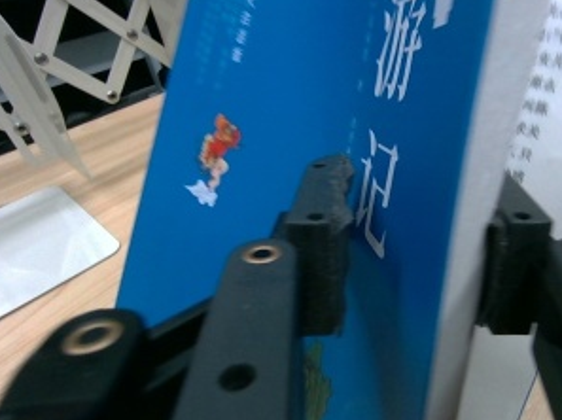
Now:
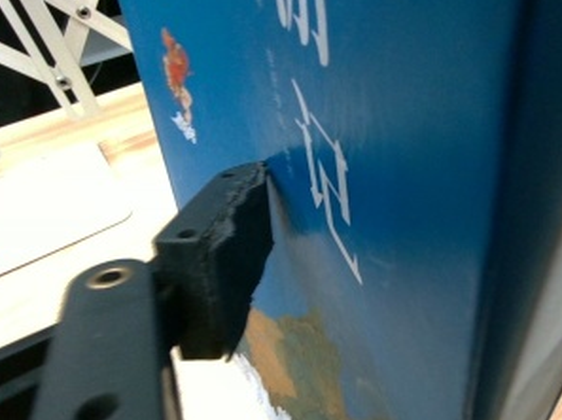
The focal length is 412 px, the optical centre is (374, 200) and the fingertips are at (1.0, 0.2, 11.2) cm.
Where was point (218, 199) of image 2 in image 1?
[325, 187]
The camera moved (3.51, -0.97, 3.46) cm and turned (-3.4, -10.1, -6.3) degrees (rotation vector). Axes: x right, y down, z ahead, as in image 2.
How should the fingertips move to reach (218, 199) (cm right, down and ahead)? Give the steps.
Same point in image 1: (325, 187)
Lens distortion: small
With the camera's turn undone = (325, 187) rotated by (3.4, 10.1, 6.3) degrees = (401, 161)
Disparity in x = 401 - 218 = 183 px
Pixels from centre = 401 - 374 = 27 px
Depth = (focal length × move right - pixels from centre × move ahead) / disparity = (412 × 3.51 - 27 × 3.46) / 183 = (1446.12 - 93.42) / 183 = 1352.7 / 183 = 7.4 cm
Right of the camera = (x - centre x) × depth / focal length = (218 - 374) × 7.4 / 412 = -2.8 cm
Down from the camera = (y - centre y) × depth / focal length = (199 - 200) × 7.4 / 412 = 0.0 cm
Offset = (right, down, depth) - fingertips = (-2.8, 0.0, 7.4) - (1.0, 0.2, 11.2) = (-3.8, -0.2, -3.8) cm
Would closing now pinch that exact spot? maybe
